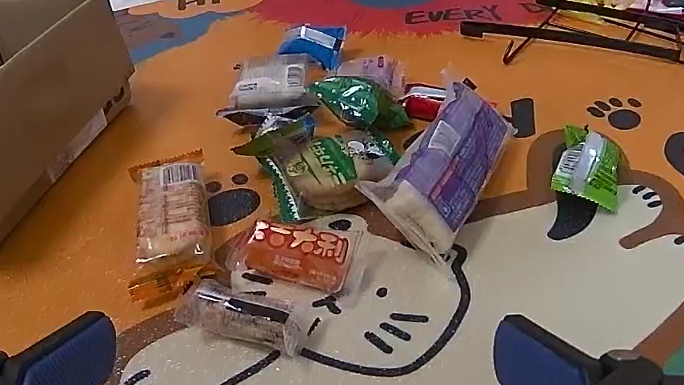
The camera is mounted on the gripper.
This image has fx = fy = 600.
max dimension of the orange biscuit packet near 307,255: 6.1cm
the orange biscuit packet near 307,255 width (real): 3.0cm
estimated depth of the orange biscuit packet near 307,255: 29.9cm
